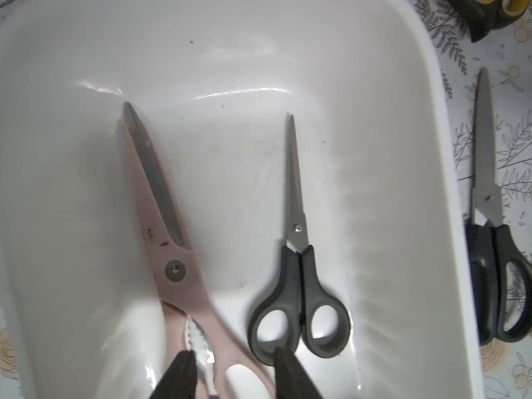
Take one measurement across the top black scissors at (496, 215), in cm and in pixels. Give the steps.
Actual span ≈ 17.3 cm
Edges: (479, 75), (513, 341)
Span in the image = √((513 − 479)² + (341 − 75)²) = 268 px
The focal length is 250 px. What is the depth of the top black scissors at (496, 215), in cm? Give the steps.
Distance = focal length × actual span ÷ span in the image = 250 × 17.3 ÷ 268 = 16.1 cm
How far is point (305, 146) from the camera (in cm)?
15.0
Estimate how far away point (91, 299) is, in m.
0.117
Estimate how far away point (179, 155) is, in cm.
14.3
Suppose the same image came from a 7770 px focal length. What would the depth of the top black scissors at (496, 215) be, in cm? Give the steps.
Distance = focal length × actual span ÷ span in the image = 7770 × 17.3 ÷ 268 = 501.6 cm
